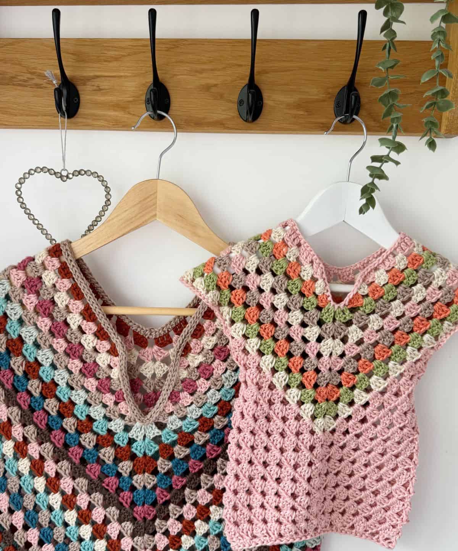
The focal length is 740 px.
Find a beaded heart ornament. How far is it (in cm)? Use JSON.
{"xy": [63, 178], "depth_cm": 91.8}
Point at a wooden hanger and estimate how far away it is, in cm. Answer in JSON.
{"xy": [145, 213], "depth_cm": 86.9}
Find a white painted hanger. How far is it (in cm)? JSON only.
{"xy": [345, 211], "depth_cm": 85.7}
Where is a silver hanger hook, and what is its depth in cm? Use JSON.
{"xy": [168, 146], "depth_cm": 92.7}
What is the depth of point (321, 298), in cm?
84.5
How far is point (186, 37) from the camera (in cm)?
92.4
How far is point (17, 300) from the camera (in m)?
0.876
